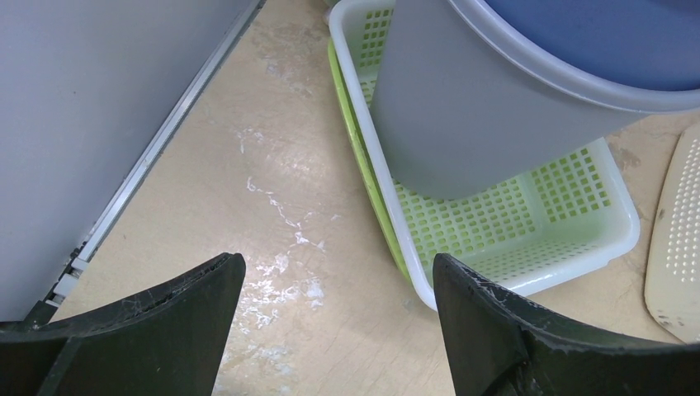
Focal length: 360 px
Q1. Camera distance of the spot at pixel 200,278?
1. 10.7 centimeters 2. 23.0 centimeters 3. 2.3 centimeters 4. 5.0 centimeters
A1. 1

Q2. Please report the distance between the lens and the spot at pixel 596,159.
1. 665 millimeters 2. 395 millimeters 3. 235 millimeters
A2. 2

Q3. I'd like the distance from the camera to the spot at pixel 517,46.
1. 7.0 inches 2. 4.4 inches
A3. 1

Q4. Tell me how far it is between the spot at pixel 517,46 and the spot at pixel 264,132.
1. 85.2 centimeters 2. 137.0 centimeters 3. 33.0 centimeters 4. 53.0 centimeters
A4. 3

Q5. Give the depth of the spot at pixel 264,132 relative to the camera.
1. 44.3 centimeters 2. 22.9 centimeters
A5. 1

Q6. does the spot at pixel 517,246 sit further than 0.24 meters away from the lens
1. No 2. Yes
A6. 2

